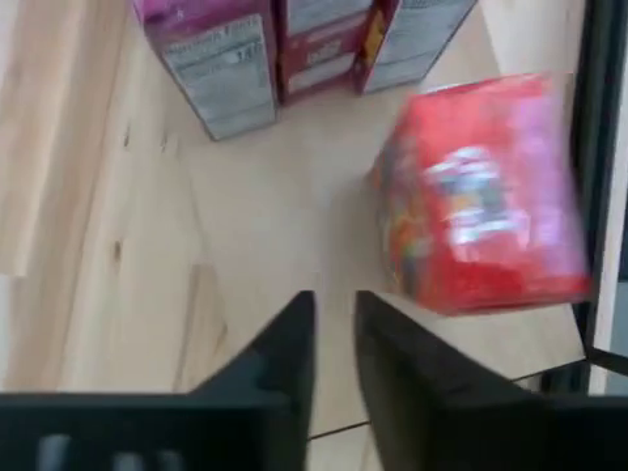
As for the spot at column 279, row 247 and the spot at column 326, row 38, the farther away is the spot at column 279, row 247.
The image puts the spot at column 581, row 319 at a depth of 0.27 m.
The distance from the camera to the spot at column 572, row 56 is 0.31 m.
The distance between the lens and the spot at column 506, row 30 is 0.31 m.
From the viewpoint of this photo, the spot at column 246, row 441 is 0.03 m away.
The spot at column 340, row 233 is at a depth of 0.25 m.
